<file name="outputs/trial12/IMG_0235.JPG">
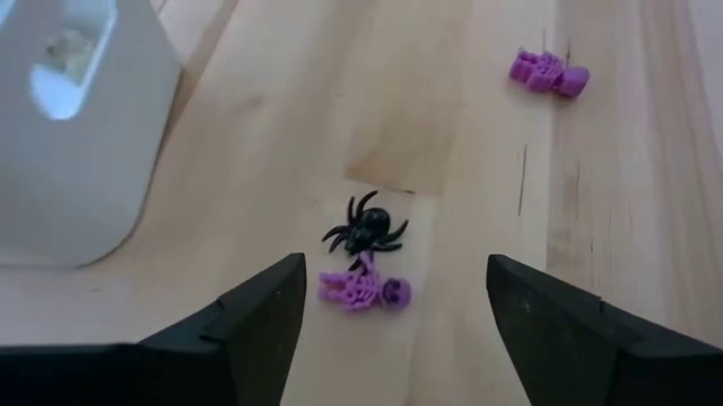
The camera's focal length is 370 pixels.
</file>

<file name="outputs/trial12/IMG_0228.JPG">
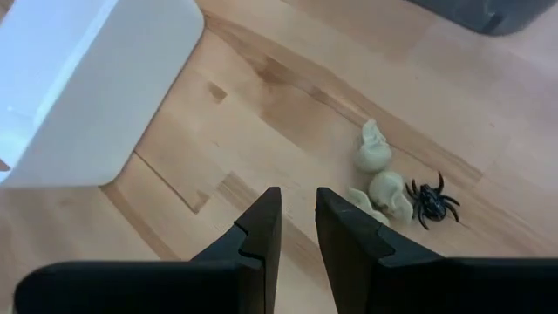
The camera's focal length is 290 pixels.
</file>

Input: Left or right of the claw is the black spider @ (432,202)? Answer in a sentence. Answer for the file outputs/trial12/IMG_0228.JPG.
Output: Pretty sure it's right.
